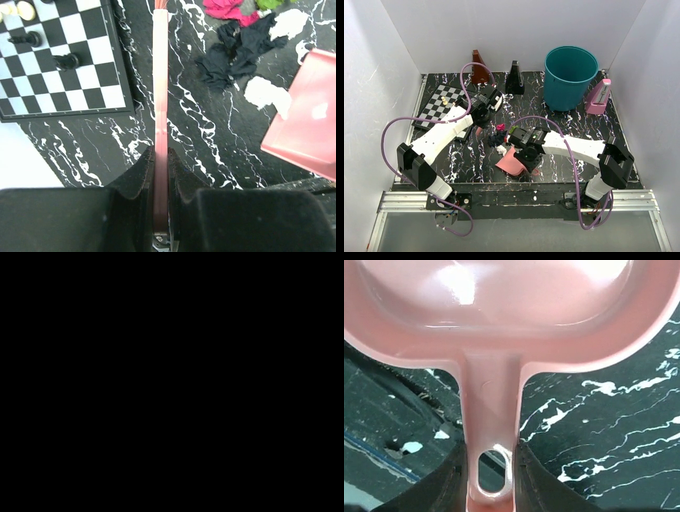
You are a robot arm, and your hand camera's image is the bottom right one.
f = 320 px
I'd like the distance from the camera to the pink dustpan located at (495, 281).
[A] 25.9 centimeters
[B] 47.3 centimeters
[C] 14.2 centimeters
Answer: C
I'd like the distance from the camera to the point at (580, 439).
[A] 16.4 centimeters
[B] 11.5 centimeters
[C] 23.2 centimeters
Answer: C
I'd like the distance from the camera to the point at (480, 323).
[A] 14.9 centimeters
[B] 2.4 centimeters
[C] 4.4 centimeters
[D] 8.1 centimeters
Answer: A
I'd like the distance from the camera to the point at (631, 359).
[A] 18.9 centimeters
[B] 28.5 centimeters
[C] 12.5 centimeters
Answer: A
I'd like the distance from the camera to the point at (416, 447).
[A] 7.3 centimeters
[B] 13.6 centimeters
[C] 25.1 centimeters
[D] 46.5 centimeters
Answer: C
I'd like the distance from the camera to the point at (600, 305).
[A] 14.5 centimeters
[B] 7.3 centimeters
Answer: A
